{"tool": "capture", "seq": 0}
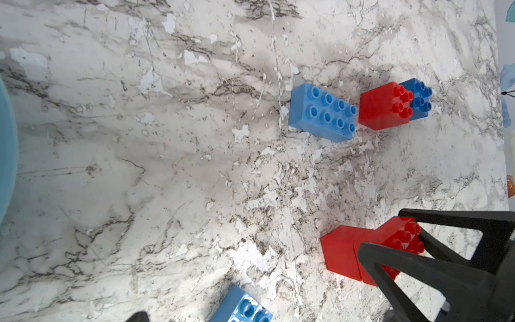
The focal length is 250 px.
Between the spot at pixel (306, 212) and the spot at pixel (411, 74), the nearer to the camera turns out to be the spot at pixel (306, 212).
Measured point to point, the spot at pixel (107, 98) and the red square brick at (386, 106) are two hundred forty-two millimetres apart.
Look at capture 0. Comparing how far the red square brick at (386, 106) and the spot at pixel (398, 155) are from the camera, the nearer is the red square brick at (386, 106).
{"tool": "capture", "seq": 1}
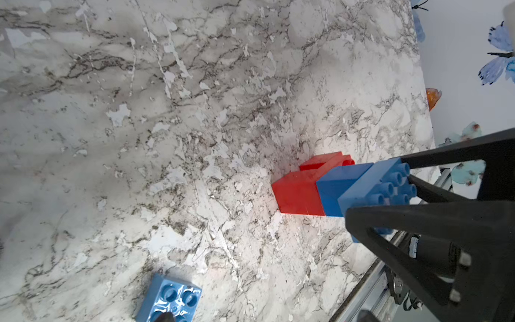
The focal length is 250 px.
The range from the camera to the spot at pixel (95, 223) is one hundred sixty-one millimetres.
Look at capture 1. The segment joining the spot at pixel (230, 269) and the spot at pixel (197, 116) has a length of one hundred twenty-nine millimetres.
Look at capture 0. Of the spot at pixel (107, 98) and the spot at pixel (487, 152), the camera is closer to the spot at pixel (107, 98).
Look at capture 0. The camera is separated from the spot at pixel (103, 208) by one hundred forty-nine millimetres.
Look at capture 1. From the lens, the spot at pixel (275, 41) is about two hundred eighty-two millimetres away.
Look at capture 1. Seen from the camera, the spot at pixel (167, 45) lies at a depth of two hundred five millimetres.
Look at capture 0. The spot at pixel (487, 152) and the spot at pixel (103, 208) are six hundred twenty-eight millimetres apart.
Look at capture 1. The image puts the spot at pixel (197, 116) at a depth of two hundred fifteen millimetres.
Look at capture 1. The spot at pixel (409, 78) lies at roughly five hundred eighteen millimetres from the camera.
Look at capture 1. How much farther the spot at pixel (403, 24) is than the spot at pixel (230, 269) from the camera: three hundred one millimetres.
